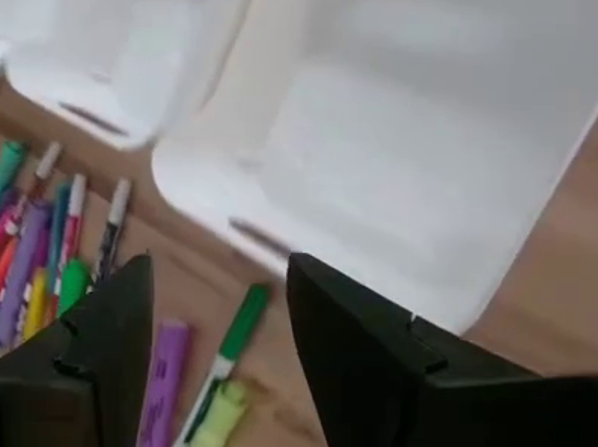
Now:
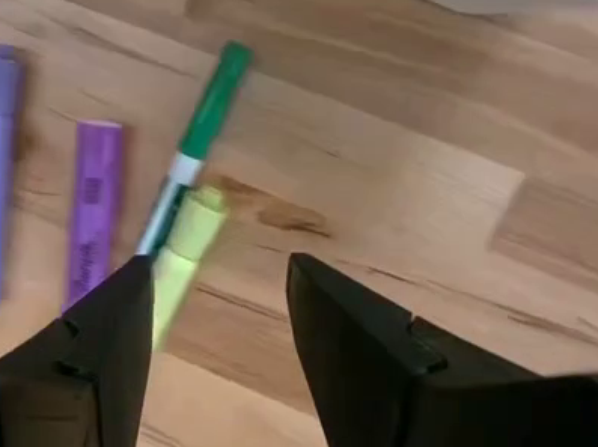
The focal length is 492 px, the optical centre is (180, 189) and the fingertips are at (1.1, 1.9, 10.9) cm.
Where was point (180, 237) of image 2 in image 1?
[210, 417]
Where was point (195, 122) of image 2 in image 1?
[228, 335]
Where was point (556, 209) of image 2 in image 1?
out of view
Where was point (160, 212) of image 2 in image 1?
[201, 395]
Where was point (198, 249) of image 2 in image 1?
[223, 430]
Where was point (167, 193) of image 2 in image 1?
[207, 382]
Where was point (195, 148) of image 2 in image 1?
[227, 351]
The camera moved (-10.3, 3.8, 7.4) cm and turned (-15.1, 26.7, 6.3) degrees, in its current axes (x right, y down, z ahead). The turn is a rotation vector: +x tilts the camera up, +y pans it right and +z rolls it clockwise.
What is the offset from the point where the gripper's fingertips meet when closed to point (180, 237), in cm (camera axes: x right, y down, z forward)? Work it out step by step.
In image 1: (210, 417)
Lens distortion: small
Corrected for the turn = (210, 417) rotated by (15.1, -26.7, -6.3) degrees = (-6, 291)
Disparity in x = -6 - 180 = -186 px
Pixels from centre = -6 - 180 = -186 px
Depth = (focal length * move right - pixels from centre * move ahead) / disparity = (492 * (-10.3) - (-186) * 7.4) / (-186) = (-5067.6 - (-1376.4)) / (-186) = -3691.2 / (-186) = 19.8 cm
Right of the camera = (x - centre x) * depth / focal length = (180 - 180) * 19.8 / 492 = 0.0 cm
Down from the camera = (y - centre y) * depth / focal length = (237 - 189) * 19.8 / 492 = 1.9 cm
From the fingertips = (right, down, depth) - fingertips = (0.0, 1.9, 19.8) - (1.1, 1.9, 10.9) = (-1.1, 0.0, 8.9) cm
Would closing now pinch that exact spot? no
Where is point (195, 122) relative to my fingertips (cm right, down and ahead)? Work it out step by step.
In image 1: (228, 335)
Lens distortion: small
Corrected for the turn = (228, 335) rotated by (15.1, -26.7, -6.3) degrees = (1, 211)
Disparity in x = 1 - 195 = -194 px
Pixels from centre = 1 - 180 = -179 px
Depth = (focal length * move right - pixels from centre * move ahead) / disparity = (492 * (-10.3) - (-179) * 7.4) / (-194) = (-5067.6 - (-1324.6)) / (-194) = -3743 / (-194) = 19.3 cm
Right of the camera = (x - centre x) * depth / focal length = (195 - 180) * 19.3 / 492 = 0.6 cm
Down from the camera = (y - centre y) * depth / focal length = (122 - 189) * 19.3 / 492 = -2.6 cm
From the fingertips = (right, down, depth) - fingertips = (0.6, -2.6, 19.3) - (1.1, 1.9, 10.9) = (-0.5, -4.5, 8.4) cm
Would closing now pinch that exact spot? no
